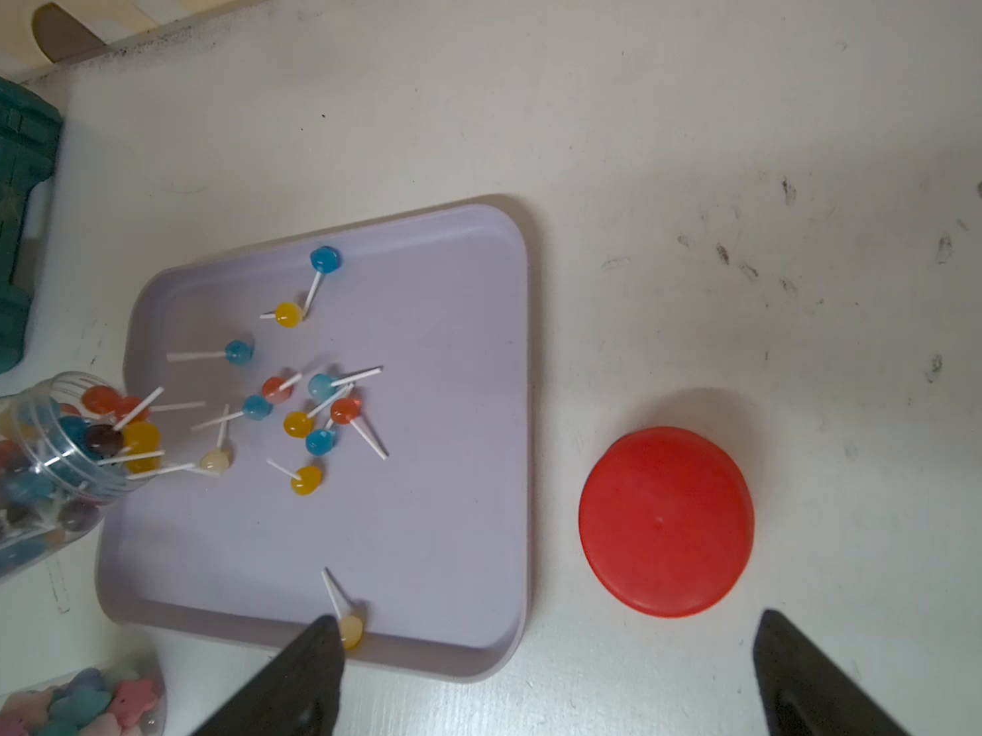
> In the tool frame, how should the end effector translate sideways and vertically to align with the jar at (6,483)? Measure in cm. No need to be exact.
Left 26 cm / down 5 cm.
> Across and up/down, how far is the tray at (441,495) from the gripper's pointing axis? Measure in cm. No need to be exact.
Left 5 cm / down 6 cm.
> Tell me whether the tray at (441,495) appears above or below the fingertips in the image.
Above.
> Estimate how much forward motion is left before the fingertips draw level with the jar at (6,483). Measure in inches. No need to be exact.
Approx. 4 in.
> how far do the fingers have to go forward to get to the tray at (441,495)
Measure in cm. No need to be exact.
Approx. 12 cm.
